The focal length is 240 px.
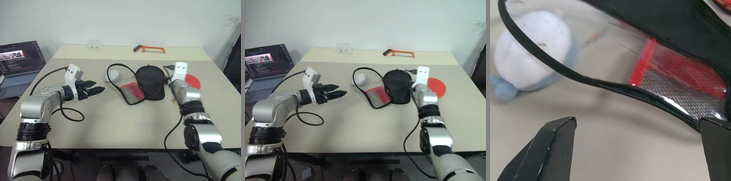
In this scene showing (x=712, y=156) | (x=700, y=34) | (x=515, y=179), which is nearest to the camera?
(x=515, y=179)

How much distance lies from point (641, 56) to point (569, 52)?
7.2cm

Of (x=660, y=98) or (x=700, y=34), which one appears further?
(x=700, y=34)

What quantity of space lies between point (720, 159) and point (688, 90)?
166 millimetres

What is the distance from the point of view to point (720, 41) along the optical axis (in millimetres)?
331

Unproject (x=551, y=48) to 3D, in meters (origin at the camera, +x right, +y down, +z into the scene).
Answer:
(-0.050, -0.036, 0.208)

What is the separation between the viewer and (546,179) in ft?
0.206

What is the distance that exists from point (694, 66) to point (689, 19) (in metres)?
0.128

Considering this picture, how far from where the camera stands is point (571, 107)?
231 mm

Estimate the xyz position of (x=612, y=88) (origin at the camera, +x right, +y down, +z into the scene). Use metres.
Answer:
(0.001, -0.001, 0.194)

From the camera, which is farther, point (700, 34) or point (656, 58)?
point (700, 34)

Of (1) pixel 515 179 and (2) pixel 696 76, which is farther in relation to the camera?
(2) pixel 696 76

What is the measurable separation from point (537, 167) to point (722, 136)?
61 millimetres

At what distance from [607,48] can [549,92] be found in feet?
0.314

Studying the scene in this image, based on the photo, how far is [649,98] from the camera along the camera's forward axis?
0.208 meters

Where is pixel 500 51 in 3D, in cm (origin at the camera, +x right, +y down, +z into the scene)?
(-9.6, -3.4, 21.4)

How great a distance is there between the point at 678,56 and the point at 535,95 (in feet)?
0.521

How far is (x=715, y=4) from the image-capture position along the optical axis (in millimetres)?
422

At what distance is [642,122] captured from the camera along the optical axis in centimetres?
23.1

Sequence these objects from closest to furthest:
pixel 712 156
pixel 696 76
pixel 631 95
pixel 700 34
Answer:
1. pixel 712 156
2. pixel 631 95
3. pixel 696 76
4. pixel 700 34

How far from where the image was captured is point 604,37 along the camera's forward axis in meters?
0.307

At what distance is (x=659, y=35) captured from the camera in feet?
1.053

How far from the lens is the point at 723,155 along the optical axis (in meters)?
0.079
